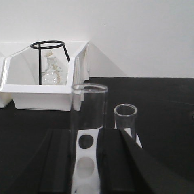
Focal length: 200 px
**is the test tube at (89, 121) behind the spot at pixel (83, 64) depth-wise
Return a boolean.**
false

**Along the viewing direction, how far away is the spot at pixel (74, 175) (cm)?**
It's roughly 10.0cm from the lens.

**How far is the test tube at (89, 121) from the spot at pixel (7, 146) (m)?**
Around 0.282m.

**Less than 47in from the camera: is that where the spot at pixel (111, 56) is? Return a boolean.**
true

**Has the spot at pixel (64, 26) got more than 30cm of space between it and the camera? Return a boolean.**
true

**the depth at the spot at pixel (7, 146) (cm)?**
Somewhere near 33.2cm.

